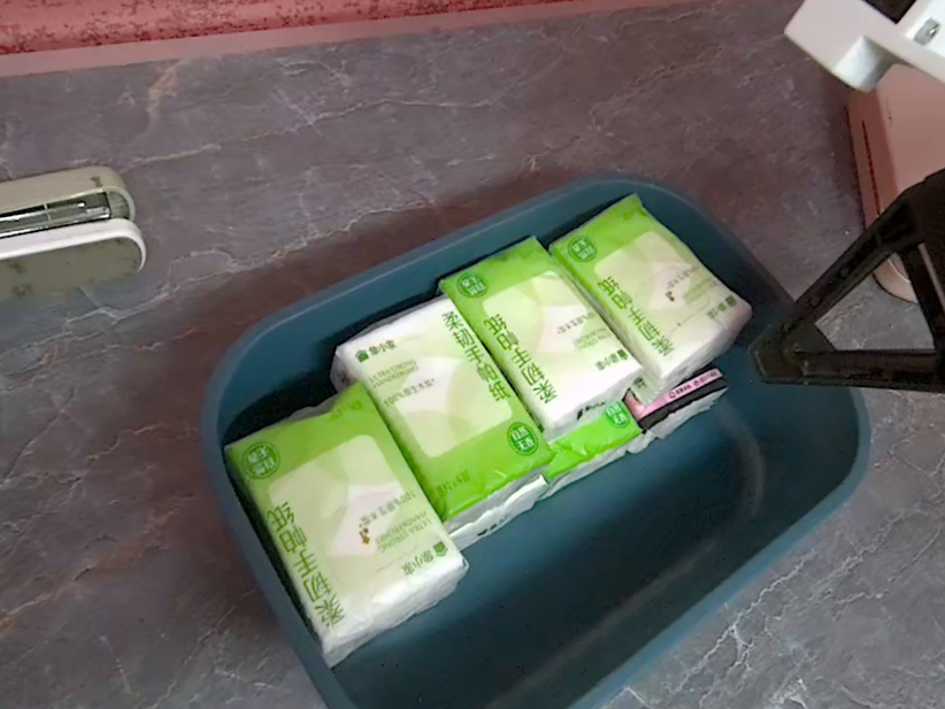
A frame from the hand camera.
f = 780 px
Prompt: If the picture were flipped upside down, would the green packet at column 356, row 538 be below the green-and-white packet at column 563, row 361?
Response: No.

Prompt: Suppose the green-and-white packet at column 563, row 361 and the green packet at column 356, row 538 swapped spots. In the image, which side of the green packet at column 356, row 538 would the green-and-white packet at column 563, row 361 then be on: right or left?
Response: Left.

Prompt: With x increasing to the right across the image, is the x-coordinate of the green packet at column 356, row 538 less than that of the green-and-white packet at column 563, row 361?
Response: Yes.

